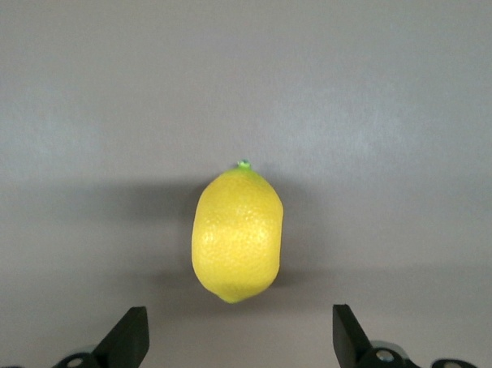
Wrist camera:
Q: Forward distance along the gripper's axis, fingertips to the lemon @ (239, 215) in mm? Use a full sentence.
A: Only counting the approach direction, the lemon @ (239, 215) is forward of the fingertip plane by 30 millimeters.
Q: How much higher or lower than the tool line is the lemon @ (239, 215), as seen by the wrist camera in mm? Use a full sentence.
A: The TCP, moving up or down in the tool frame to center on the lemon @ (239, 215), needs to go 45 millimeters up.
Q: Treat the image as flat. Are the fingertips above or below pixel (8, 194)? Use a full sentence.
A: In the image, the fingertips are below pixel (8, 194).
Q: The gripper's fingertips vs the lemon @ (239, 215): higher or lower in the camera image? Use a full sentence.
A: The gripper's fingertips are lower in the camera image.
